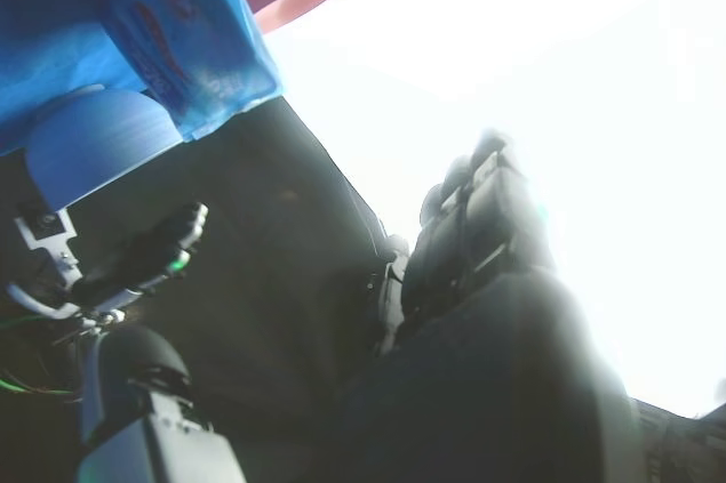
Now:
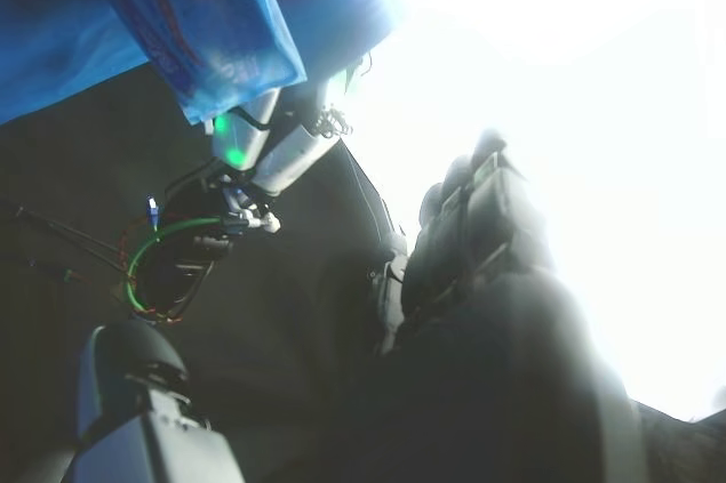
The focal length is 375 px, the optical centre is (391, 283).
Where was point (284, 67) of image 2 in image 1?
[264, 80]
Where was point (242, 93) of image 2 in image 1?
[229, 106]
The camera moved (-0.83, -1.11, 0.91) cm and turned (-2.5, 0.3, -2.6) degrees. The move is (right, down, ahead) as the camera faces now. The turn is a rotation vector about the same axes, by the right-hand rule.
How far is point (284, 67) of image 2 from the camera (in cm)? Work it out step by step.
Match in image 1: (264, 80)
Lens distortion: small
With the camera's turn undone = (264, 80) rotated by (2.5, -0.3, 2.6) degrees = (269, 52)
Shift in x = 269 - 284 = -15 px
Pixels from centre = 269 - 391 = -122 px
Depth = (focal length * move right - pixels from centre * move ahead) / shift = (375 * (-0.83) - (-122) * 0.91) / (-15) = (-311.25 - (-111.02)) / (-15) = -200.23 / (-15) = 13.3 cm
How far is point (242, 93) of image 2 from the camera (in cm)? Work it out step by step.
Match in image 1: (229, 106)
Lens distortion: small
With the camera's turn undone = (229, 106) rotated by (2.5, -0.3, 2.6) degrees = (232, 78)
Shift in y = 78 - 93 = -15 px
Pixels from centre = 78 - 283 = -205 px
Depth = (focal length * move down - pixels from centre * move ahead) / shift = (375 * (-1.11) - (-205) * 0.91) / (-15) = (-416.25 - (-186.55)) / (-15) = -229.7 / (-15) = 15.3 cm
